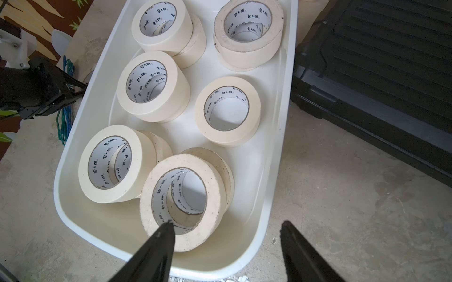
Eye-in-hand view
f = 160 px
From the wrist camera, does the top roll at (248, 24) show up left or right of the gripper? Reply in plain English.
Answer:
Right, that's it.
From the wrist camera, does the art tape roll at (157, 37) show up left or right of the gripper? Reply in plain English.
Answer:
Left, that's it.
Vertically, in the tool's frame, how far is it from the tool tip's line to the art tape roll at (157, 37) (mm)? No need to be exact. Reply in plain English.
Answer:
117 mm up in the wrist view.
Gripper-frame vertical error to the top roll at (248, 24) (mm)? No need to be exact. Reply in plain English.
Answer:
It's 141 mm up.
